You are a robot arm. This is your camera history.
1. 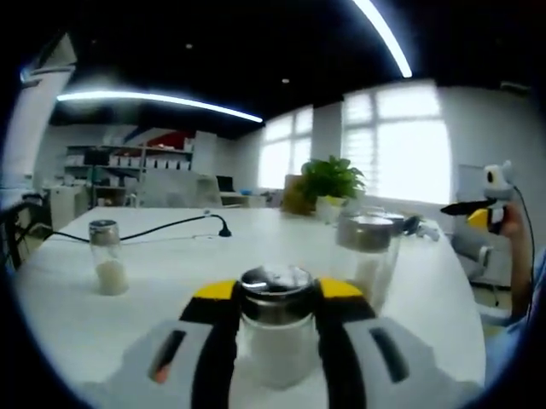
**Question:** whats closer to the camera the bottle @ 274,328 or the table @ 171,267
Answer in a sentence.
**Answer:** Comparing the bottle @ 274,328 and the table @ 171,267, the smaller distance from the camera belongs to the bottle.

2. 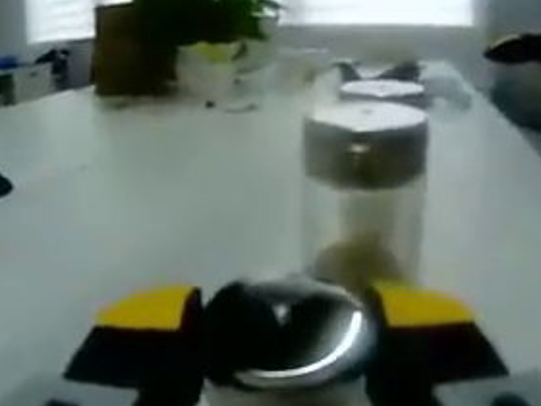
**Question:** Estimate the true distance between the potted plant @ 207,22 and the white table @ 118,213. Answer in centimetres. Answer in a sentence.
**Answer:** As the crow flies, the potted plant @ 207,22 to the white table @ 118,213 is 67 centimeters.

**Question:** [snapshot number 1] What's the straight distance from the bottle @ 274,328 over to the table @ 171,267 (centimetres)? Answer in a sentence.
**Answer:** The 3D distance between the bottle @ 274,328 and the table @ 171,267 comes to 25 centimeters.

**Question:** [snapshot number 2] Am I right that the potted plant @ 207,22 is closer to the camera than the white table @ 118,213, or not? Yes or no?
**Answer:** no

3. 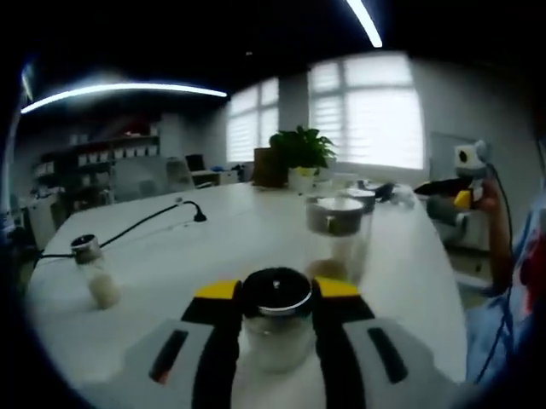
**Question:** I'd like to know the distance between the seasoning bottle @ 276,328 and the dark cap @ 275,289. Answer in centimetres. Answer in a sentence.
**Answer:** distance from the seasoning bottle @ 276,328 to the dark cap @ 275,289 is roughly 3 centimeters

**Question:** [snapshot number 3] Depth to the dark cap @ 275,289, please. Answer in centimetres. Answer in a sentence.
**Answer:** In camera coordinates, the dark cap @ 275,289 has a depth of 10 centimeters.

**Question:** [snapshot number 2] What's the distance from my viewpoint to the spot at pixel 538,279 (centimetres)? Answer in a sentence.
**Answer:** The spot at pixel 538,279 sits 23 centimeters from the camera.

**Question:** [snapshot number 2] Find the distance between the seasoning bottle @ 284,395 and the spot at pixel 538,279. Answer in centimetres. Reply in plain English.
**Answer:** Straight-line distance, the seasoning bottle @ 284,395 to the spot at pixel 538,279: 23 centimeters.

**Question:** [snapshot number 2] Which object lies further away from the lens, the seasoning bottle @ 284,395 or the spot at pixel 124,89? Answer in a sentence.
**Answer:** Given the seasoning bottle @ 284,395 and the spot at pixel 124,89, the farther one from the lens is the spot at pixel 124,89.

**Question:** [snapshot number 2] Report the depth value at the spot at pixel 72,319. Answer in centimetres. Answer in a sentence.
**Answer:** The distance between the lens and the spot at pixel 72,319 is 23 centimeters.

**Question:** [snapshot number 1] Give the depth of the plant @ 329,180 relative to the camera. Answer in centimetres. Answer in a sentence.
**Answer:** The z-distance from the camera to the plant @ 329,180 is 93 centimeters.

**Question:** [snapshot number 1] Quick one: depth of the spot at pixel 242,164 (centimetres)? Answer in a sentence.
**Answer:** The camera is separated from the spot at pixel 242,164 by 512 centimeters.

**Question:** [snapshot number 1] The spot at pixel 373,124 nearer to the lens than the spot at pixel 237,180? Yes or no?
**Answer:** yes

